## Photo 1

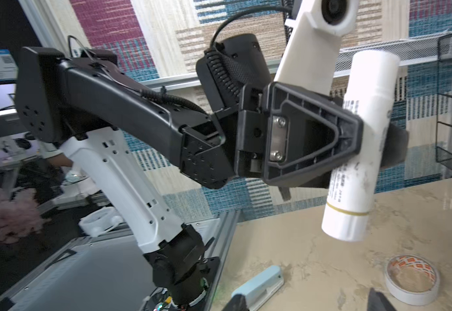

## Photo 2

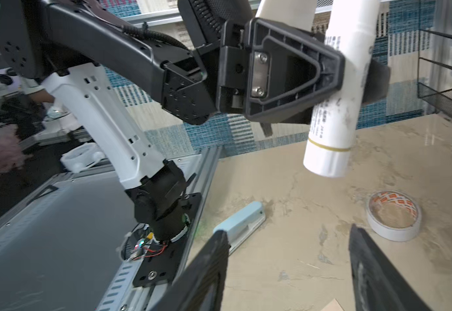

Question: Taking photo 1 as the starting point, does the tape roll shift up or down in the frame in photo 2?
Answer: up

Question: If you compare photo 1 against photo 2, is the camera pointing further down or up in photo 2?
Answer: down

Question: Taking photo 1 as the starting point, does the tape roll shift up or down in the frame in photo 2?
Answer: up

